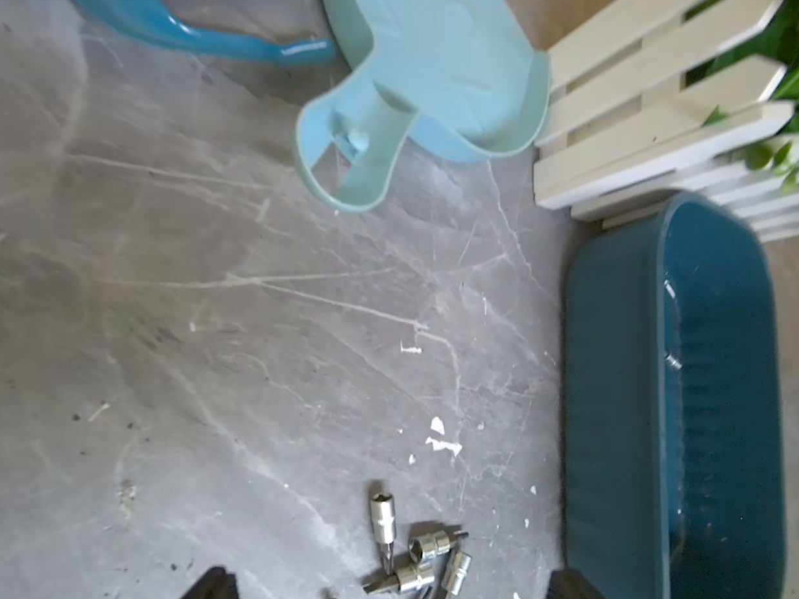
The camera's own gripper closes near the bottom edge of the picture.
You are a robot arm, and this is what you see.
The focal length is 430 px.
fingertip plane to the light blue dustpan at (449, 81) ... 20.7 centimeters
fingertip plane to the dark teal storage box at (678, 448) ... 20.9 centimeters
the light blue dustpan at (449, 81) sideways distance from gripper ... Right: 3.4 centimeters
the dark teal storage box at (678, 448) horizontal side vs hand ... Right
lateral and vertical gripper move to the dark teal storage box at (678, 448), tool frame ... Right: 23.1 centimeters, then down: 13.3 centimeters
